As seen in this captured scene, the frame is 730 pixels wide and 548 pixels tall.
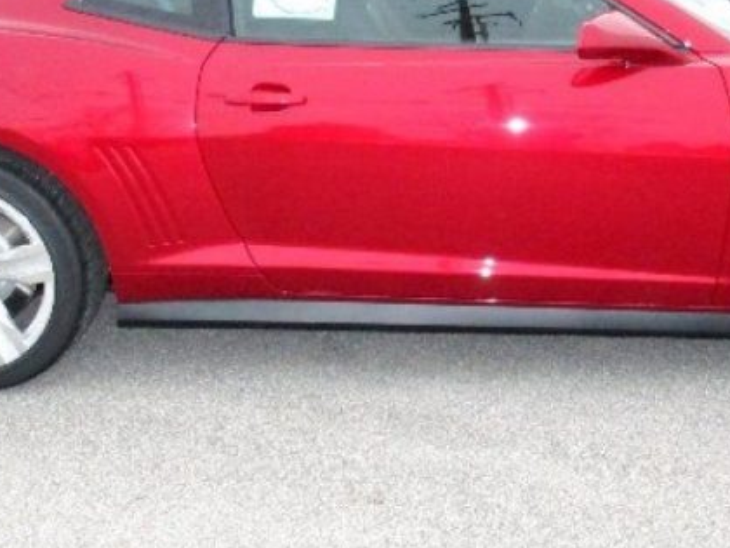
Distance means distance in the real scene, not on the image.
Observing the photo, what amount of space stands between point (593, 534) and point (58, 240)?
1.89 m

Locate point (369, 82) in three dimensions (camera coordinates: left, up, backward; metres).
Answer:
(-0.01, 0.58, -4.12)

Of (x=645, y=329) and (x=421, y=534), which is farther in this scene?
(x=645, y=329)

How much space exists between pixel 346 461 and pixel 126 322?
929 millimetres

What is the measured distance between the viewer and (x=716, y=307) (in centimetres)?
418

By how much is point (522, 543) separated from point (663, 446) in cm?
68

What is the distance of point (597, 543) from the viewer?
3478 mm

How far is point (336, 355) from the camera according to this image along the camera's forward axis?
185 inches

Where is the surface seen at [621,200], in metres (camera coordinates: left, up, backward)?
(-0.77, 0.22, -4.06)

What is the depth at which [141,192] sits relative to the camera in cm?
425

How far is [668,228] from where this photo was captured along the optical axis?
4.07 metres

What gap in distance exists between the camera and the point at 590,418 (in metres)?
4.16

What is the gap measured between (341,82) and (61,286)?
1.09 metres

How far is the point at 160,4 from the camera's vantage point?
4.30 m

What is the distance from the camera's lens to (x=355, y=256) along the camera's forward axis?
167 inches

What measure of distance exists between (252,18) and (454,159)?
0.78 meters

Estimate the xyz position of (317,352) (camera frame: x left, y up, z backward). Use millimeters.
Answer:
(161, -265, -4725)

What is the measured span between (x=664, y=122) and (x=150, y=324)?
5.68ft

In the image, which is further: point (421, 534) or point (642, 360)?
point (642, 360)

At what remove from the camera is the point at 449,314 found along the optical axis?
429cm
